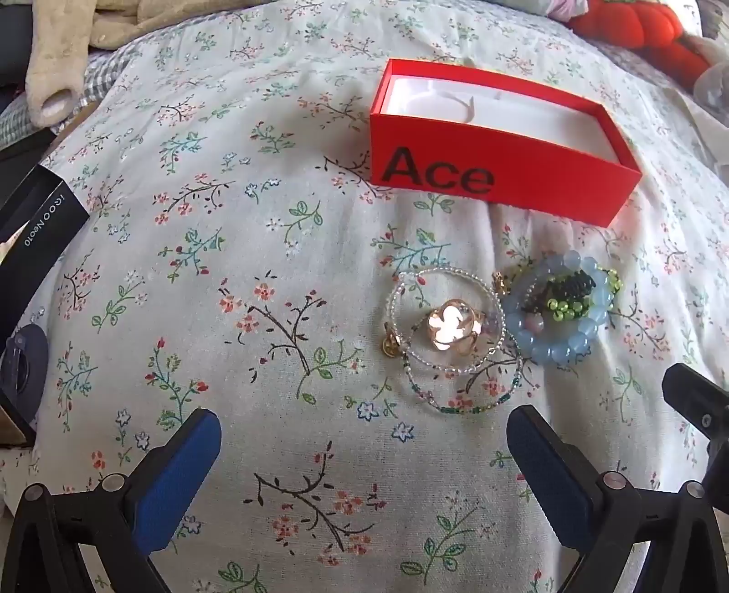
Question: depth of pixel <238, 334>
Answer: 6.4 in

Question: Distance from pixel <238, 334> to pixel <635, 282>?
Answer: 9.9 in

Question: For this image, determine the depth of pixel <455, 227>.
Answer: 7.9 in

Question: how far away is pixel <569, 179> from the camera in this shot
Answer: 6.8 in

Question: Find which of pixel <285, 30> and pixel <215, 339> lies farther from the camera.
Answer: pixel <285, 30>

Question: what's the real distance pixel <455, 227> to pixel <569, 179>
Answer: 3.3 in

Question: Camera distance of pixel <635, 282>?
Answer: 6.9 in

